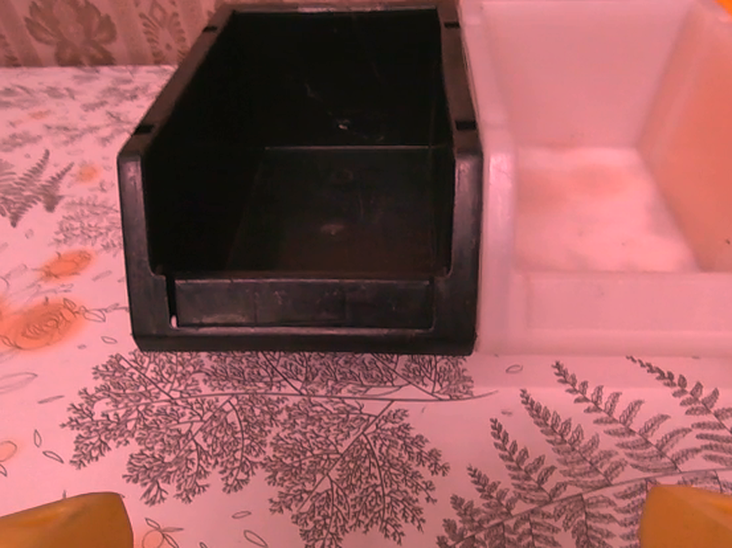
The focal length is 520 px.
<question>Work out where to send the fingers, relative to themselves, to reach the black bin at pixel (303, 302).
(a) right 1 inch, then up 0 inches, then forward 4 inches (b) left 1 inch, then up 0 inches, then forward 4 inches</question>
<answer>b</answer>
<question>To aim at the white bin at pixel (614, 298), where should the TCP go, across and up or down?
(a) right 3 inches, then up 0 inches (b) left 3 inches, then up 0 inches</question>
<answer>a</answer>
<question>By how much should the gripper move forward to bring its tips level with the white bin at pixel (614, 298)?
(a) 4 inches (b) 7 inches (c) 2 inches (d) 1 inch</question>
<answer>a</answer>
